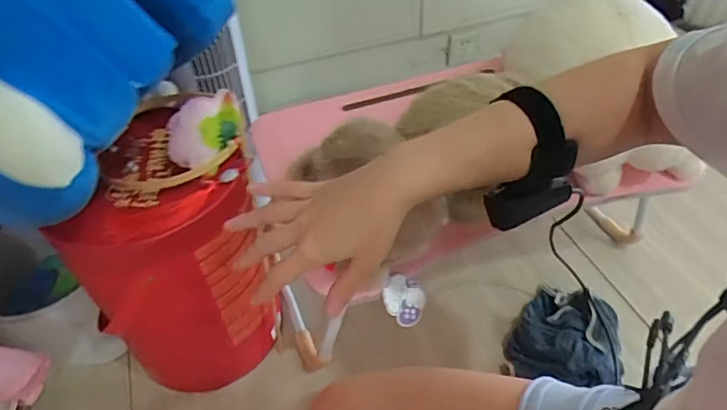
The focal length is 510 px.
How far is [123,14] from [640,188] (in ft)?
2.14

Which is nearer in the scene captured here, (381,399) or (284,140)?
(381,399)

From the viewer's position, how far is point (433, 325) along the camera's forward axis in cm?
92.0

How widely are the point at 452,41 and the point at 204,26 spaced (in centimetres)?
99.5

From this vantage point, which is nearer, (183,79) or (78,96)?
(78,96)

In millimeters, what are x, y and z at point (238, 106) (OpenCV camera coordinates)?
(-153, -121, 621)

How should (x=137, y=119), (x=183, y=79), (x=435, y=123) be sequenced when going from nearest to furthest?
(x=435, y=123), (x=137, y=119), (x=183, y=79)

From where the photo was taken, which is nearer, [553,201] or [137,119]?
[553,201]

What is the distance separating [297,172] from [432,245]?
0.20 meters

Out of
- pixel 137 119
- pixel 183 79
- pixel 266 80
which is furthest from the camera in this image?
pixel 266 80

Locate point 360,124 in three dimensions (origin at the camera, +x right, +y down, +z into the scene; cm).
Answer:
(-0.3, -9.4, 59.4)

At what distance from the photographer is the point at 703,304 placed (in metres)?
0.89

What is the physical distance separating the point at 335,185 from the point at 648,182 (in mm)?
495

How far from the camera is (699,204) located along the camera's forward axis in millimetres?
896

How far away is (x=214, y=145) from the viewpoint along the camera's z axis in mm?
575

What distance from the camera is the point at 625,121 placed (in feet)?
1.22

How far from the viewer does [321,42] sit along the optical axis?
128.1 centimetres

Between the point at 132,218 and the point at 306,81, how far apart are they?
0.98 m

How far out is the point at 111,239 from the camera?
1.731 feet

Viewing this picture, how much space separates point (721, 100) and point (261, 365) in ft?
2.29

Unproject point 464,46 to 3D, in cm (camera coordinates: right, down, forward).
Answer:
(28.4, -44.5, 142.4)

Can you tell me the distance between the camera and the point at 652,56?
1.237 feet

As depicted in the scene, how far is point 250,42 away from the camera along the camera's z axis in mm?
1377
